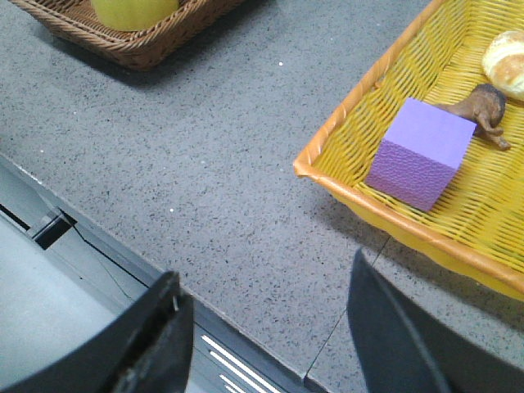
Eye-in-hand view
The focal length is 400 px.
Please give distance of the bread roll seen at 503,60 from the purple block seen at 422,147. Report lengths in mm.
about 196 millimetres
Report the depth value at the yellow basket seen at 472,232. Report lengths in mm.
about 339 millimetres
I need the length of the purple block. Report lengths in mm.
about 81 millimetres
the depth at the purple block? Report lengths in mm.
about 313 millimetres
